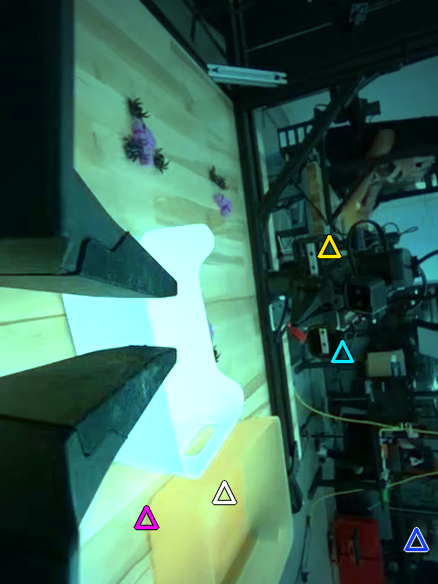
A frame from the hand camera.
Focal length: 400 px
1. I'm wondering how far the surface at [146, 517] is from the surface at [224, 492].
The surface at [224, 492] and the surface at [146, 517] sit about 182 millimeters from each other.
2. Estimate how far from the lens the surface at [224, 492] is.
From the look of it, the surface at [224, 492] is 528 millimeters from the camera.
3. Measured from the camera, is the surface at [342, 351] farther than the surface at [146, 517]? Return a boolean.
true
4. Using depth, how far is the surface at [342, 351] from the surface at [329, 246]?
In the real scene, the surface at [342, 351] and the surface at [329, 246] are separated by 161 millimeters, point to point.
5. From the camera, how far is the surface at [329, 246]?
From the look of it, the surface at [329, 246] is 532 millimeters from the camera.
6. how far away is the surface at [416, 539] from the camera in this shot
The estimated depth of the surface at [416, 539] from the camera is 3700 millimeters.
